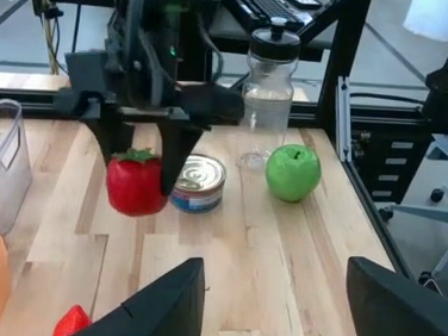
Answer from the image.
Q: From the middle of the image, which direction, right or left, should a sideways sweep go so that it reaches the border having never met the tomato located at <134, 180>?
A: right
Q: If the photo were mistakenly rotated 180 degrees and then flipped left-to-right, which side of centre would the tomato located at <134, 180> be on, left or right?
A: left
